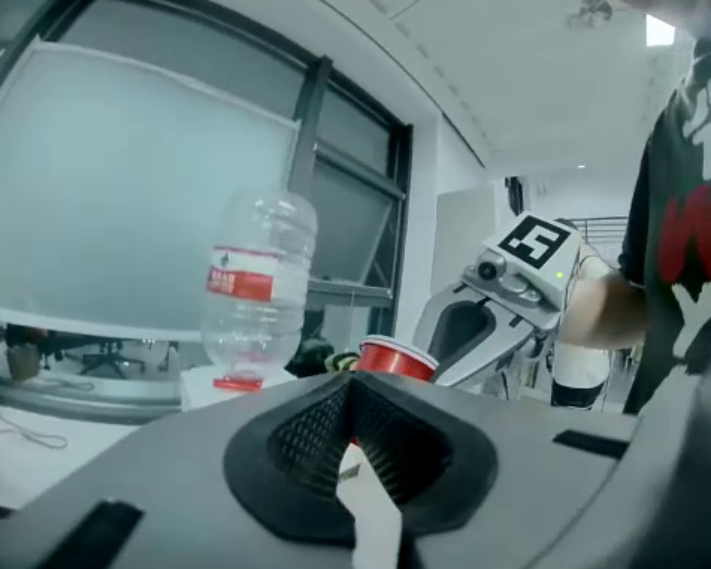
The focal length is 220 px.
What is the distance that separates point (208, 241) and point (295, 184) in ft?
1.661

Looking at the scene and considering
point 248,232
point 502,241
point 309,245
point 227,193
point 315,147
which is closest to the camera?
point 502,241

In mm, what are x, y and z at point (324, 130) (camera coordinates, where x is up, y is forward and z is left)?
(1000, 1264, 194)

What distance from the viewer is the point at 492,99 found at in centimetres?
138.7

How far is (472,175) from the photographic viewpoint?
6.284 feet

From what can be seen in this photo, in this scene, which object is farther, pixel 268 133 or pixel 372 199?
pixel 372 199

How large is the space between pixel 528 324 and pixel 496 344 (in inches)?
1.34

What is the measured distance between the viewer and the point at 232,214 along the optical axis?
442 mm

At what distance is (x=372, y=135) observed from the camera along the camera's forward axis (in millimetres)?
1545

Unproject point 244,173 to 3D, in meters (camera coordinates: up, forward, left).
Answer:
(0.539, 0.955, 0.547)

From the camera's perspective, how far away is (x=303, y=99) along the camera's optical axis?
1.079m

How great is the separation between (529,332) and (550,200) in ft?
24.733

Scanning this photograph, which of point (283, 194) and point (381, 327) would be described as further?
point (381, 327)

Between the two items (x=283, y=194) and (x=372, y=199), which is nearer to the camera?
(x=283, y=194)

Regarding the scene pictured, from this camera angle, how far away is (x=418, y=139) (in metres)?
1.580

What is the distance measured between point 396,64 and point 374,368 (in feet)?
5.862

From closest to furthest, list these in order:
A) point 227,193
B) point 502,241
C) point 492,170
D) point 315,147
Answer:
point 502,241 < point 227,193 < point 315,147 < point 492,170

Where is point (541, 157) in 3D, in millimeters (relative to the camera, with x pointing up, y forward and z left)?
(1252, 1729, -1930)

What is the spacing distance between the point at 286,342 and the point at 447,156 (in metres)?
1.804

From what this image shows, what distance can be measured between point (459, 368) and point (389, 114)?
6.490 feet

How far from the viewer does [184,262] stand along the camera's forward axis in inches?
32.92

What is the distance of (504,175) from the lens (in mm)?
2082

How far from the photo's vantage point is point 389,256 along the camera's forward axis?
5.399 feet
